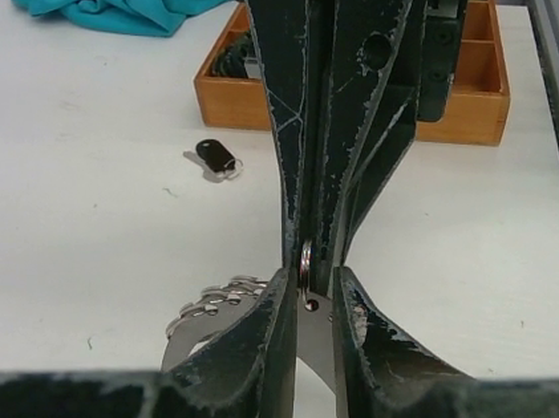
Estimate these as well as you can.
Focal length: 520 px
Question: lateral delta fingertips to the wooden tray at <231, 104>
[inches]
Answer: About 3 in left, I think.

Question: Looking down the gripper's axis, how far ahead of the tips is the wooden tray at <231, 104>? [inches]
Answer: Approx. 11 in.

